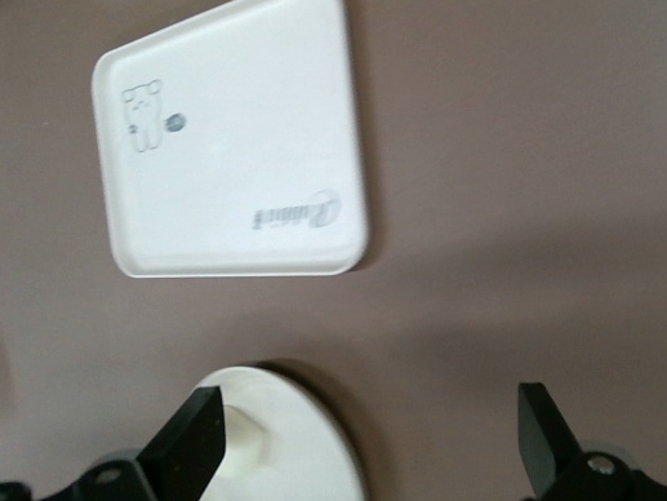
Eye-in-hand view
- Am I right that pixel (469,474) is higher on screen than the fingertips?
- no
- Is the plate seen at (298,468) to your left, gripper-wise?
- yes
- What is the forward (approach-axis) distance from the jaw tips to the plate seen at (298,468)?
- 22.6 cm
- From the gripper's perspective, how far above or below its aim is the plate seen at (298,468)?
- 17.9 cm down
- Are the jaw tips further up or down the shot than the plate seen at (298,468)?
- up
